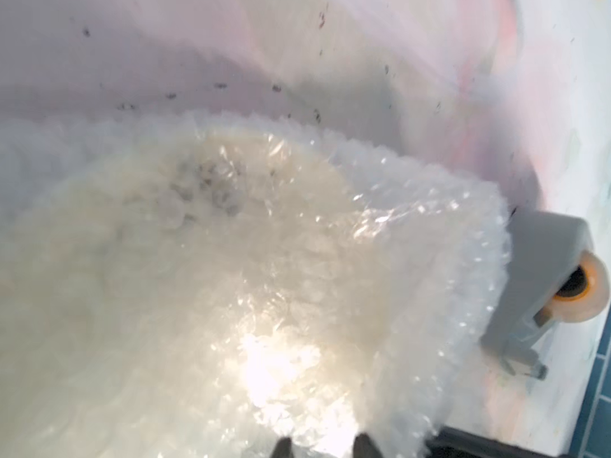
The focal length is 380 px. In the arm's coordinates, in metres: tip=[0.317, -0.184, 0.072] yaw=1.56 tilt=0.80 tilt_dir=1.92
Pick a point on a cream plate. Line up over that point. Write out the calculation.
Cream plate: at (171, 309)
Going straight down, the gripper lands at: (231, 347)
Gap right in the picture ≈ -0.017 m
Gap up in the picture ≈ 0.018 m
Picture right, in the arm's axes = (cos(yaw), sin(yaw)) = (cos(1.56), sin(1.56)) = (0.011, 1.000)
Picture up, in the arm's axes = (-sin(yaw), cos(yaw)) = (-1.000, 0.011)
Move = gap right × picture right + gap up × picture up = -0.017 × (0.011, 1.000) + 0.018 × (-1.000, 0.011) = (-0.018, -0.017) m
New position = tip + move = (0.317, -0.184) + (-0.018, -0.017) = (0.299, -0.201) m
Length of the move = √((-0.018)² + (-0.017)²) = 0.025 m
Lined up already (within 0.02 m)? 0.025 ≥ 0.02, so no
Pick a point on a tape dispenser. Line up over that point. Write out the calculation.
Tape dispenser: at (549, 291)
Going straight down, the gripper lands at: (231, 347)
Gap right in the picture ≈ 0.217 m
Gap up in the picture ≈ -0.034 m (as if seen from straight overhead; perspective puts the point's pixel above the landing spot)
Picture right, in the arm's axes = (cos(yaw), sin(yaw)) = (cos(1.56), sin(1.56)) = (0.011, 1.000)
Picture up, in the arm's axes = (-sin(yaw), cos(yaw)) = (-1.000, 0.011)
Move = gap right × picture right + gap up × picture up = 0.217 × (0.011, 1.000) + (-0.034) × (-1.000, 0.011) = (0.036, 0.217) m
New position = tip + move = (0.317, -0.184) + (0.036, 0.217) = (0.353, 0.033) m
Length of the move = √(0.036² + 0.217²) = 0.220 m
Lined up already (within 0.02 m)? 0.220 ≥ 0.02, so no
